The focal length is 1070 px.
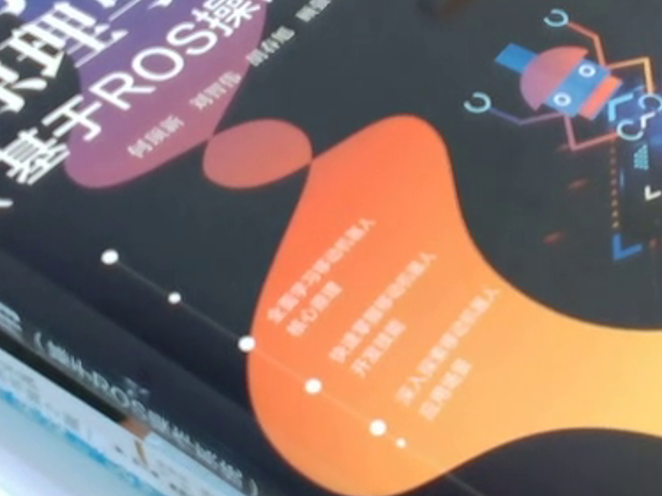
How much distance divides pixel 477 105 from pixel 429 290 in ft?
0.19

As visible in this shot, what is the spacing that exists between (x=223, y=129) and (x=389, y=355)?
0.242 feet

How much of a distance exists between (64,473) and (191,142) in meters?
0.10

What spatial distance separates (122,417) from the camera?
24.6 centimetres

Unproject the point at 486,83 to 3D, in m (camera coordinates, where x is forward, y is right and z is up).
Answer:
(0.263, 0.039, 0.041)

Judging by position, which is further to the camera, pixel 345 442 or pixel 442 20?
pixel 442 20

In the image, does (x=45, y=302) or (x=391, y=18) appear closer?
(x=45, y=302)

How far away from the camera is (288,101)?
260mm

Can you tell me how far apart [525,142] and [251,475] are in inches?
4.00

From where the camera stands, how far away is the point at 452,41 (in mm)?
273

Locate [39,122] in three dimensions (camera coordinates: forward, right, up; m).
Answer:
(0.256, -0.068, 0.029)

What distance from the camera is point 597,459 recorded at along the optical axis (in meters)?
0.20

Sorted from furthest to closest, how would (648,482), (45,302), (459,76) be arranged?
(459,76)
(45,302)
(648,482)

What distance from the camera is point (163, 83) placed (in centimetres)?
26.4

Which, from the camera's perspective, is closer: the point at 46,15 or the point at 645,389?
the point at 645,389

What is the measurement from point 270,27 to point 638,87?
95 millimetres

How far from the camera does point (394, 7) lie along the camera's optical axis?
28.1cm

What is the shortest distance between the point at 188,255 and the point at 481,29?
3.97 inches

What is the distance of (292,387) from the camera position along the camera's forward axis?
0.21 metres

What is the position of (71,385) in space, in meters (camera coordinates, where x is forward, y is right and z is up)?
(0.252, -0.059, -0.032)

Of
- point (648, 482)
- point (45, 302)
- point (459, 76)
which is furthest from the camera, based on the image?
point (459, 76)

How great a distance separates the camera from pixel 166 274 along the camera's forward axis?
22.8 cm

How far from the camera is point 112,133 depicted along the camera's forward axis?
254mm
